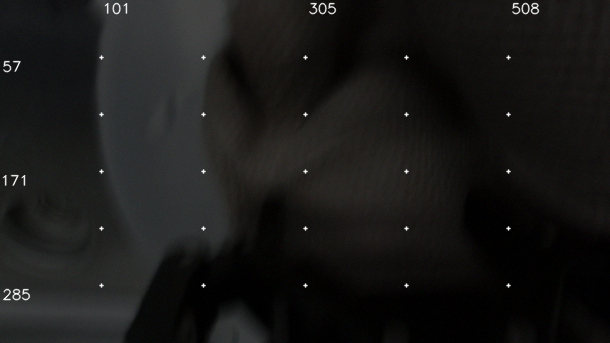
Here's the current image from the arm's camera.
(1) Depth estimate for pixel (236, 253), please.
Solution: Pixel (236, 253) appears at a camera distance of 112 mm.
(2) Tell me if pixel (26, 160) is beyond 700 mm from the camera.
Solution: no
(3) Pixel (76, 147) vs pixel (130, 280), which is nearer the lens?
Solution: Comparing pixel (76, 147) and pixel (130, 280), the smaller distance from the camera belongs to pixel (76, 147).
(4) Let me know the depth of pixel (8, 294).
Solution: Pixel (8, 294) lies at roughly 440 mm from the camera.
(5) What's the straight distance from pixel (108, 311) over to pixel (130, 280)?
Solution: Measured point to point, pixel (108, 311) and pixel (130, 280) are 55 mm apart.
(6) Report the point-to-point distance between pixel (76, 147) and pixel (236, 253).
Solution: The estimated distance from pixel (236, 253) to pixel (76, 147) is 292 mm.
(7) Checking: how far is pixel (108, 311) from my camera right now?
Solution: The range from the camera to pixel (108, 311) is 441 mm.
